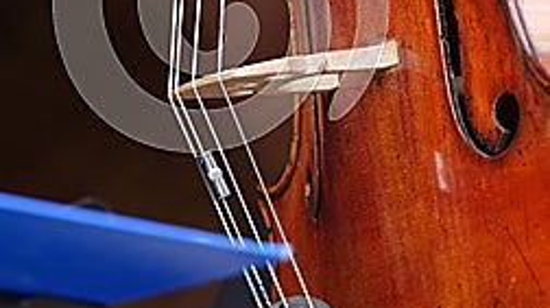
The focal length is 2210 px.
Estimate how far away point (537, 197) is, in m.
0.915
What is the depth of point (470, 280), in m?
0.932
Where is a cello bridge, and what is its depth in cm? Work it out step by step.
Position in the image: (291, 73)
Edge pixels: (177, 95), (398, 55)
Size in pixels = sqrt((398 - 177)^2 + (95 - 55)^2) = 225 px
Actual size ≈ 10.0 cm
Distance from the camera = focal length * actual size / size in pixels = 2210 * 10.0 / 225 = 98.2 cm
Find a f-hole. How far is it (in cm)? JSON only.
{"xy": [455, 44], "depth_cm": 95.7}
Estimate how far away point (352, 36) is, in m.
0.999
